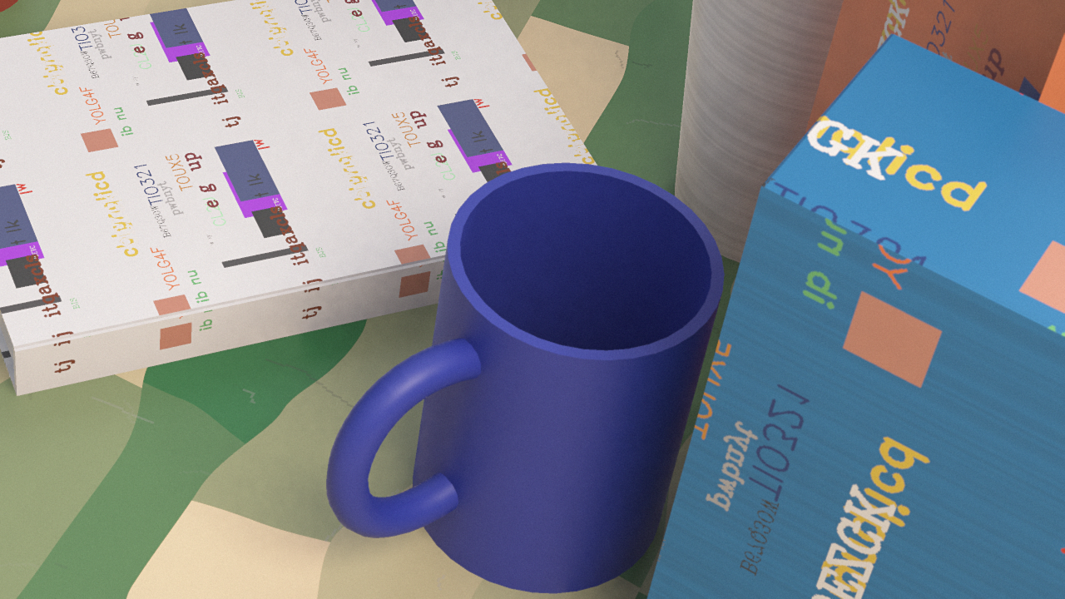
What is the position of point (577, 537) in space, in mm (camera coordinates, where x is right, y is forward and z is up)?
(11, 559, -58)

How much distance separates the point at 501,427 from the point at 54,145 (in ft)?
0.588

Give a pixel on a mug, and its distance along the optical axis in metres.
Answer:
(530, 411), 0.528 metres

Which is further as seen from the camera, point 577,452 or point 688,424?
point 688,424

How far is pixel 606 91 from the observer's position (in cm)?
71.6

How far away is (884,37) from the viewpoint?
53.0 cm

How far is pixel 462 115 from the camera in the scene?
671 millimetres

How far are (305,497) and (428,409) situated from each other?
0.152 feet

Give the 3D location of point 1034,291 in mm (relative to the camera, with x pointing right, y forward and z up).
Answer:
(94, 428, 1)

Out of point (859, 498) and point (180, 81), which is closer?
point (859, 498)

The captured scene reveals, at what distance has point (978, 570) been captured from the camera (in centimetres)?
46.9

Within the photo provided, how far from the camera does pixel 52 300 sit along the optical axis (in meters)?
0.597

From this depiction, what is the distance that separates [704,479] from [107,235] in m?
0.202

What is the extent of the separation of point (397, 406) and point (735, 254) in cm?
17.9

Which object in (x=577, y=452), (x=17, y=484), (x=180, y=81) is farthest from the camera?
(x=180, y=81)

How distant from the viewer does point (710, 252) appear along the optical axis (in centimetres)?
54.3

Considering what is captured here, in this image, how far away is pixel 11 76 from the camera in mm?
657

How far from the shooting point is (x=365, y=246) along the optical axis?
627mm
